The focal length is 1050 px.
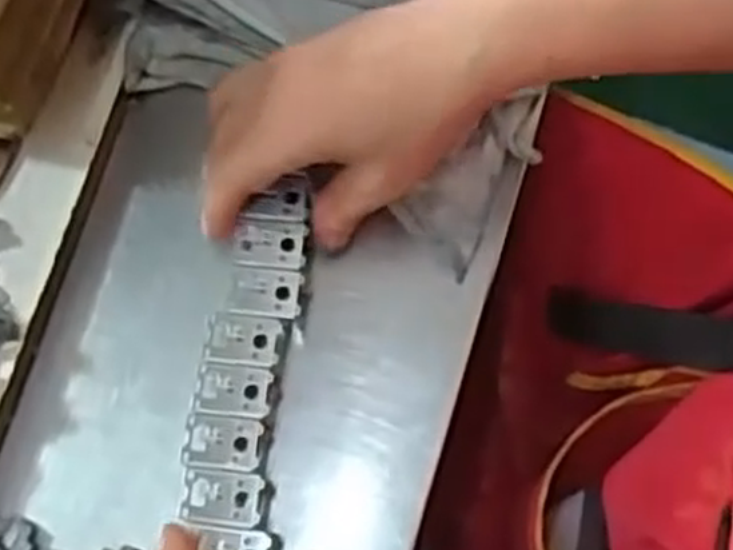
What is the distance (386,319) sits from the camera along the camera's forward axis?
1.617ft

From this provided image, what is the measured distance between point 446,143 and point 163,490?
19.8cm

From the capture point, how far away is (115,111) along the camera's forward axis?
50.7 centimetres

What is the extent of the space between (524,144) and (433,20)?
0.115 m

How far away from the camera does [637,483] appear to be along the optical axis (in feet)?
1.510

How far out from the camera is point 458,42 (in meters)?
0.406

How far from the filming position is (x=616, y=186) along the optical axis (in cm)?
57.9

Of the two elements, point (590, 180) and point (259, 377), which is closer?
point (259, 377)

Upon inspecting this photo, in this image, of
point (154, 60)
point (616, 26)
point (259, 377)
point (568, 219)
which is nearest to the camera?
point (616, 26)

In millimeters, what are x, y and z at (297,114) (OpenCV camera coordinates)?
(-28, -65, 419)

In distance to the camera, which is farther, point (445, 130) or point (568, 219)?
point (568, 219)

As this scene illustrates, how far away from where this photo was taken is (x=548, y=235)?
585 mm

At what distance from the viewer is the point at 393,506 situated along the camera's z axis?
479 millimetres

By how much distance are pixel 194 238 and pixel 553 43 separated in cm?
19.4

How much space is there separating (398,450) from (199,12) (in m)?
0.228

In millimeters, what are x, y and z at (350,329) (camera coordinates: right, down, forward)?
(-7, 25, 493)

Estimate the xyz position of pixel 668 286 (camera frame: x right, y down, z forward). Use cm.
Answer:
(15.8, 0.6, 54.7)

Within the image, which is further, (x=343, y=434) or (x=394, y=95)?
(x=343, y=434)

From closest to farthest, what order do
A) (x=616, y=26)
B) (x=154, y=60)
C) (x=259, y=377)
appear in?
1. (x=616, y=26)
2. (x=259, y=377)
3. (x=154, y=60)

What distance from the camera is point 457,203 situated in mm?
497

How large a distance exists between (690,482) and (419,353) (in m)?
0.134

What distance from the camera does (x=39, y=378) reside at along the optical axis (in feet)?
1.625

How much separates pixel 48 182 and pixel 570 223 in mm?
278
